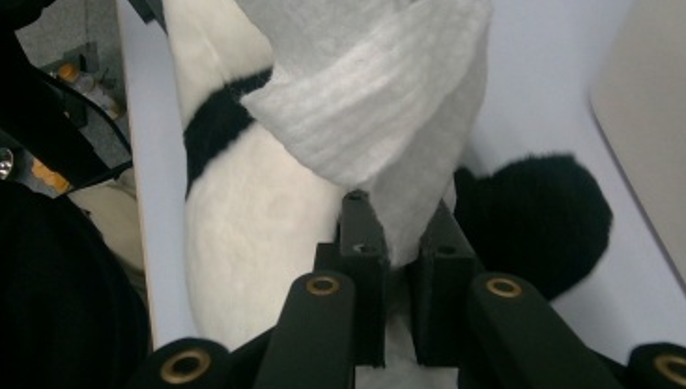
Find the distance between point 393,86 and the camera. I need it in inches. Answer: 3.2
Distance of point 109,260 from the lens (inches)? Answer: 14.5
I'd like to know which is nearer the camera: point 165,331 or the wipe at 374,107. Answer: wipe at 374,107
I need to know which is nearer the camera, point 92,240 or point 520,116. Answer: point 520,116
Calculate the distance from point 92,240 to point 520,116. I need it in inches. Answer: 14.8
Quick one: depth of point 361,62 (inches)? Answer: 3.2
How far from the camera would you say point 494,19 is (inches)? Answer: 11.8
